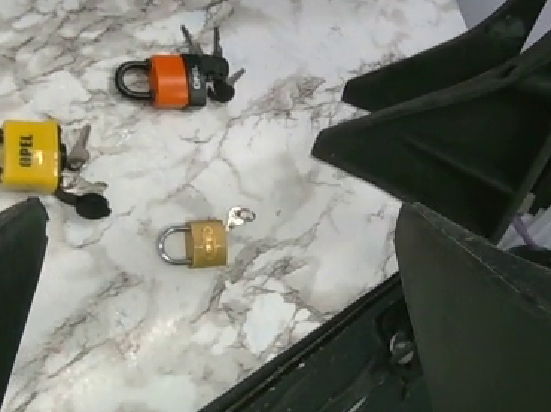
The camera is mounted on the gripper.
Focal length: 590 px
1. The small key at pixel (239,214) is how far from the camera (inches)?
19.6 inches
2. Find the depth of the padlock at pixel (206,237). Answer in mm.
456 millimeters
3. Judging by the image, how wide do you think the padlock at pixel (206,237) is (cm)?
3.4 centimeters
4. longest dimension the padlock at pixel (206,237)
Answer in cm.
5.4 centimeters
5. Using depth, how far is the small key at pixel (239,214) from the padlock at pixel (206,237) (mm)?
50 millimeters
